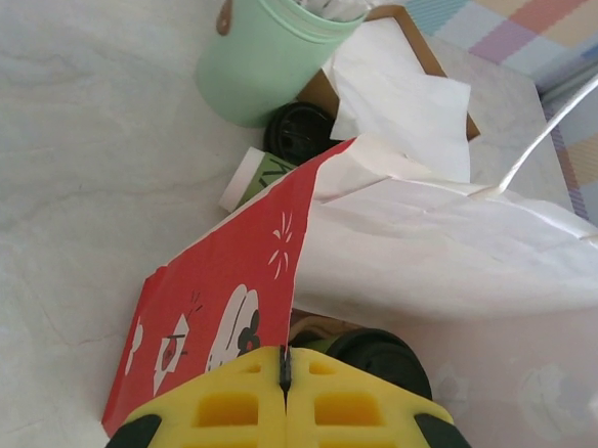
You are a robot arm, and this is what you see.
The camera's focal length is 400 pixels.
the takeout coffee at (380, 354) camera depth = 0.257 meters
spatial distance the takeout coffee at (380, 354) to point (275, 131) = 0.236 meters
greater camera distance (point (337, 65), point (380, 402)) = Point (337, 65)
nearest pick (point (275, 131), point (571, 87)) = Point (275, 131)
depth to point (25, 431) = 0.258 meters
